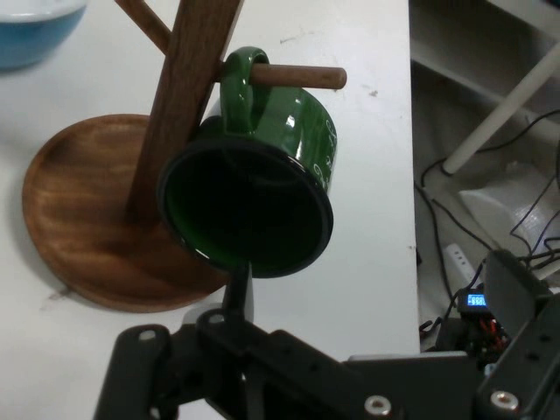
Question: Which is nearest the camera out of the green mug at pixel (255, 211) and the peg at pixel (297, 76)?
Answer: The peg, I think.

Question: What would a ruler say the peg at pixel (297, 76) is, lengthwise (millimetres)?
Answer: Roughly 45 millimetres at its longest.

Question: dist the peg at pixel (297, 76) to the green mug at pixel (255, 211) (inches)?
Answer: Approximately 5 inches.

